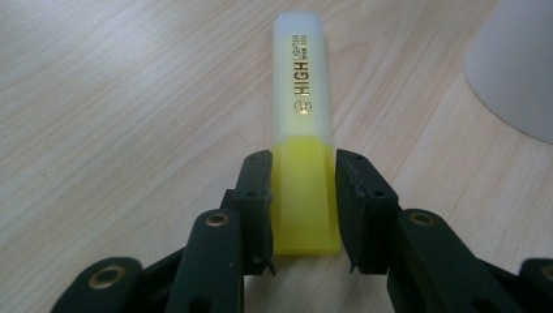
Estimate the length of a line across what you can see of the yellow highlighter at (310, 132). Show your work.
Actual span: about 2.0 cm
Edges: (273, 135), (330, 131)
Apparent span = sqrt((330 - 273)^2 + (135 - 131)^2) = 57 px
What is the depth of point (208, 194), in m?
0.112
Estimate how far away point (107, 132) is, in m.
0.126
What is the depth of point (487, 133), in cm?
12.7
